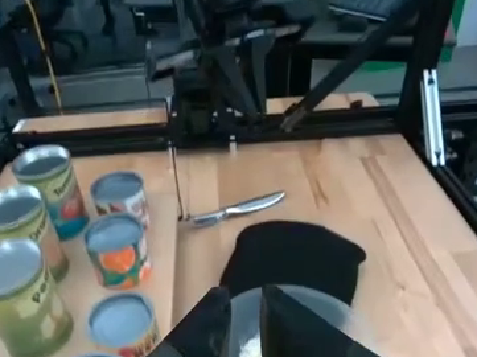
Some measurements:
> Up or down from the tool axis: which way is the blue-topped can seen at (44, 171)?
Down
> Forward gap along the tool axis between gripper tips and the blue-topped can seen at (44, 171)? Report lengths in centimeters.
39 cm
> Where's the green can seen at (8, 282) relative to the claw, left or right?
Left
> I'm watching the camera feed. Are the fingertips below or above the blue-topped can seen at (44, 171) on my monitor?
Below
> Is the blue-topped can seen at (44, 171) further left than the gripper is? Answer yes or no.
Yes
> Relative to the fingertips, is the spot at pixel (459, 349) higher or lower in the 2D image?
Lower
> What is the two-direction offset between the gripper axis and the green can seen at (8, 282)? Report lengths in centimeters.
Left: 17 cm and down: 11 cm
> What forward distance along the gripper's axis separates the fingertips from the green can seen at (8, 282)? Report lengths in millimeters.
219 mm
